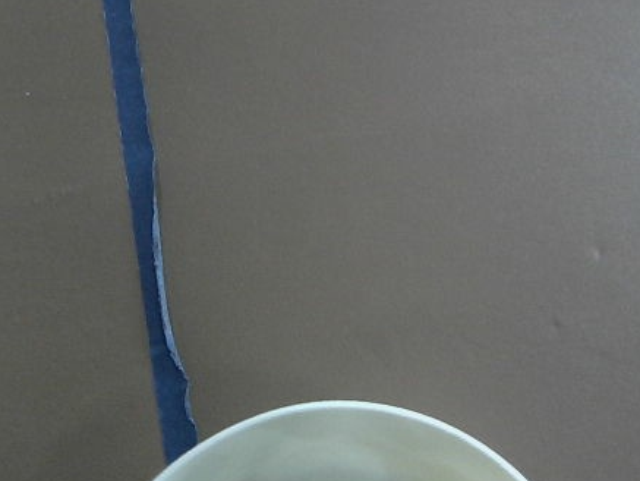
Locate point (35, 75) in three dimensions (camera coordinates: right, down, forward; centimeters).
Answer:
(-9.7, -5.7, 24.2)

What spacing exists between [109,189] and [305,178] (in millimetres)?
65

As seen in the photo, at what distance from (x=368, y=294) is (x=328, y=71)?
0.269 feet

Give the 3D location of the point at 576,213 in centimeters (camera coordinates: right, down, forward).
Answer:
(8.9, -0.9, 23.0)

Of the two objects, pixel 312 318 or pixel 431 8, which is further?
pixel 431 8

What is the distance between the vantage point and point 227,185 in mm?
232

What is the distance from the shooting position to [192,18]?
24.9cm

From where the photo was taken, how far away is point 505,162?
235 millimetres

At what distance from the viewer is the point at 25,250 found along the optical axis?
8.89 inches

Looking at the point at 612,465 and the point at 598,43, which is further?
the point at 598,43

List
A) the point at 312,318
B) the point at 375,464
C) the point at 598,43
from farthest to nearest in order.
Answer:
1. the point at 598,43
2. the point at 312,318
3. the point at 375,464

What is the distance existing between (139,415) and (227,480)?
3.8 cm

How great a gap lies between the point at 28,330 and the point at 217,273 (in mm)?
60

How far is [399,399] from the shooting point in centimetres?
21.3

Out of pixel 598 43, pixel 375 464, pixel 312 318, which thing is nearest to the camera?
pixel 375 464

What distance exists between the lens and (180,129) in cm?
23.8

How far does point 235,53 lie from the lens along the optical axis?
24.6cm

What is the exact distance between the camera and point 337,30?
24.9 centimetres

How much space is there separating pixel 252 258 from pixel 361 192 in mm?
43

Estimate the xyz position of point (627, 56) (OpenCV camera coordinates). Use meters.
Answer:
(0.115, -0.069, 0.247)

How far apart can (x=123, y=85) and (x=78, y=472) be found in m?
0.127

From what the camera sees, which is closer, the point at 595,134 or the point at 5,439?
the point at 5,439

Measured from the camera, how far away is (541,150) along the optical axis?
0.236m
